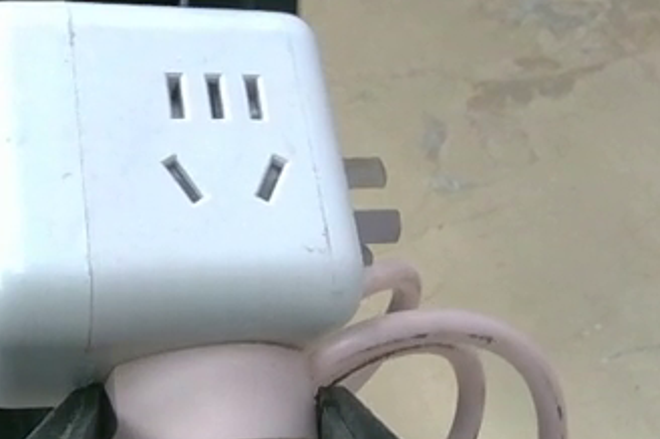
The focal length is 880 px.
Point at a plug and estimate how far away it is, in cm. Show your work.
Position in the image: (147, 150)
Edges: (142, 6), (172, 349)
Size in the image = sqrt((172 - 142)**2 + (349 - 6)**2) = 344 px
Physical size ~ 5.5 cm
Depth = focal length * physical size / size in the image = 880 * 5.5 / 344 = 14.1 cm
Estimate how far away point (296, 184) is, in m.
0.133
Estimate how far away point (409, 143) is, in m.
0.501
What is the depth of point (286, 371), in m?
0.132
